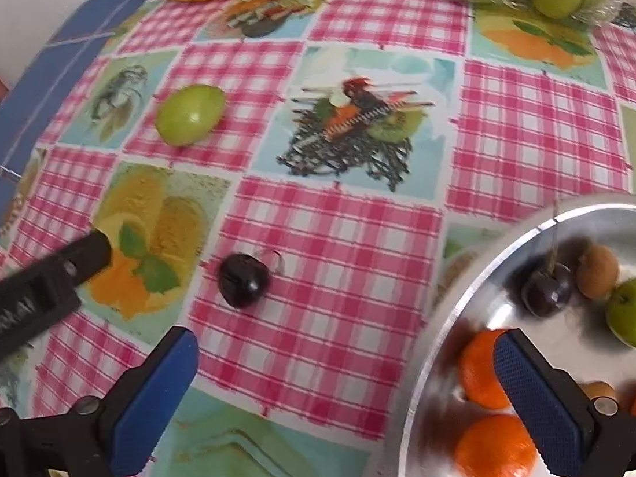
Where the green fruit at (186, 116) currently is, that's where the dark cherry at (244, 278) should go; what's the move in the camera's left/right, up/down and forward/back directions? I need it in cm. Count right and down and forward as positive.
-5.4, -9.8, 4.1
Quick check: is the dark cherry more than 1 centimeter wide? Answer yes or no.
yes
